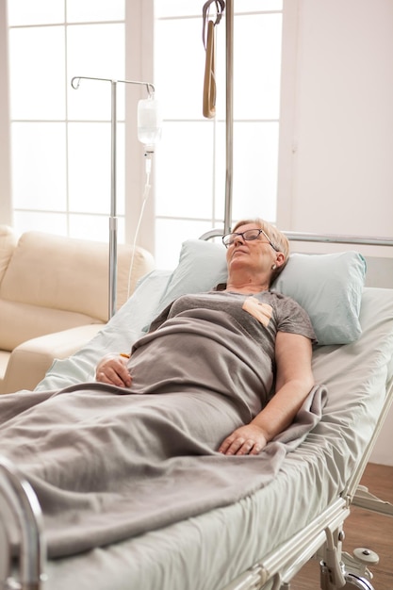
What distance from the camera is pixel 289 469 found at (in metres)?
1.55

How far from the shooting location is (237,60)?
321cm

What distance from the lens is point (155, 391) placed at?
1.71m

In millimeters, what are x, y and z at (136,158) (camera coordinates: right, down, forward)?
(-272, -614, 3467)

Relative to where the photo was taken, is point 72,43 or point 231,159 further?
point 72,43

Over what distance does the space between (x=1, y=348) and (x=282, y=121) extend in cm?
155

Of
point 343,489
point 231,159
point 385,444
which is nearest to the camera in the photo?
point 343,489

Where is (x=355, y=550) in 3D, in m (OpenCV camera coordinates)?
(0.44, 0.71, 2.14)

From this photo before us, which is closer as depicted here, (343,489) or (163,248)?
(343,489)

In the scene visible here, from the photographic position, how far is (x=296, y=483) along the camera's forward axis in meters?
1.53

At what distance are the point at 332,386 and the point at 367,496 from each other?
434mm

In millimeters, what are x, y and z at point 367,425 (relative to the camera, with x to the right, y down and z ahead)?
(409, 313, 1847)

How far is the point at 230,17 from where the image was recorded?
2400 mm

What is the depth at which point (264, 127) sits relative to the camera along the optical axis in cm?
321

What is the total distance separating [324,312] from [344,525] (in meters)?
0.89

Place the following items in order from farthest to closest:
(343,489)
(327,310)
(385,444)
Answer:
(385,444) → (327,310) → (343,489)

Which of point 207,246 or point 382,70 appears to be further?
point 382,70

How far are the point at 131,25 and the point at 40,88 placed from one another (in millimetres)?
606

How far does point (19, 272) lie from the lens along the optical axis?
11.2ft

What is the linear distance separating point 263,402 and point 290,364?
118 millimetres

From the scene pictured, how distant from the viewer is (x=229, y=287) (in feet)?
7.16

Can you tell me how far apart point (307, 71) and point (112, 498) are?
2.19 m

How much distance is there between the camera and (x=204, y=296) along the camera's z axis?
2.05 m
